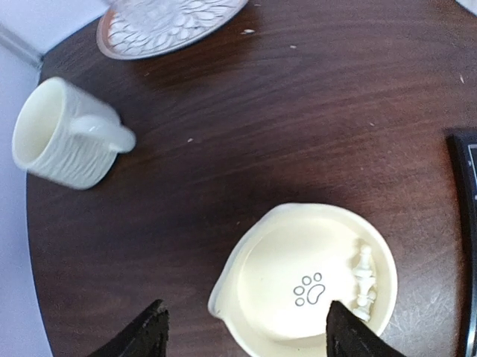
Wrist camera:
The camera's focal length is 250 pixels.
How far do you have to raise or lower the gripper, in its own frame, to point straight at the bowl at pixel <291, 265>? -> Down: 4.8 cm.
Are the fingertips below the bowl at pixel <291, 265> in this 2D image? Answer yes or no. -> Yes.
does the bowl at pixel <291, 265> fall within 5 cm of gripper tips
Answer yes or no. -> No.
